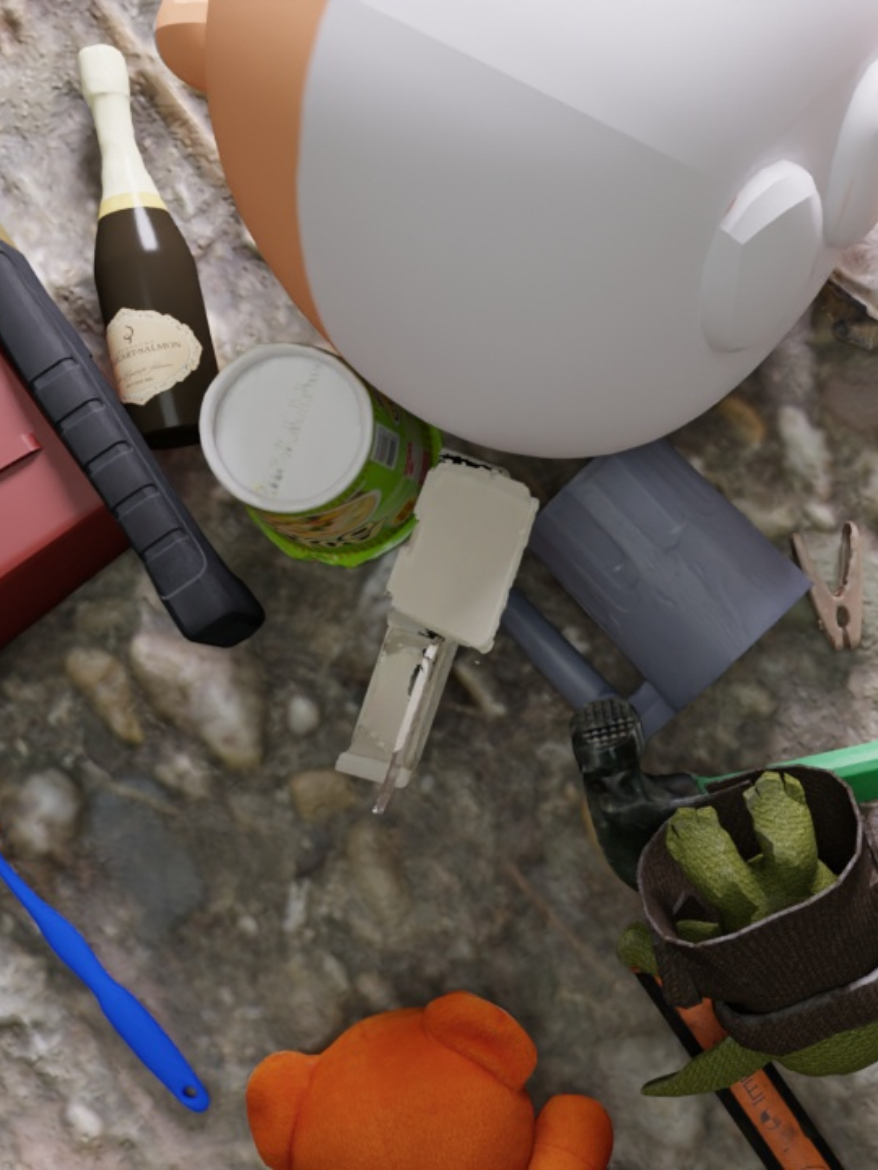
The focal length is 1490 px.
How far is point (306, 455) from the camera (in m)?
0.60
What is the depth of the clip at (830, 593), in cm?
68.8
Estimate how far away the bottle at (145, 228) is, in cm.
68.3
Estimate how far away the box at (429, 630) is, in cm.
60.9
